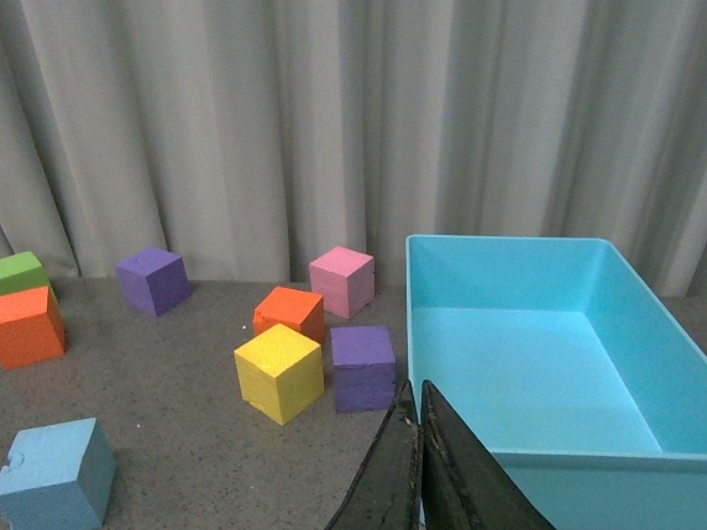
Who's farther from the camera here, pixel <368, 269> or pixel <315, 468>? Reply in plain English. As for pixel <368, 269> and pixel <315, 468>, the farther away is pixel <368, 269>.
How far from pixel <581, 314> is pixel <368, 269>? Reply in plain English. The segment joining pixel <368, 269> and pixel <581, 314> has a length of 27.7 centimetres.
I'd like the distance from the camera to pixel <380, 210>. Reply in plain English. The depth of pixel <380, 210> is 69.7 centimetres.
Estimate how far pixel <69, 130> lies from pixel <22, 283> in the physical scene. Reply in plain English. The estimated distance from pixel <69, 130> to pixel <22, 283> is 20.4 centimetres.
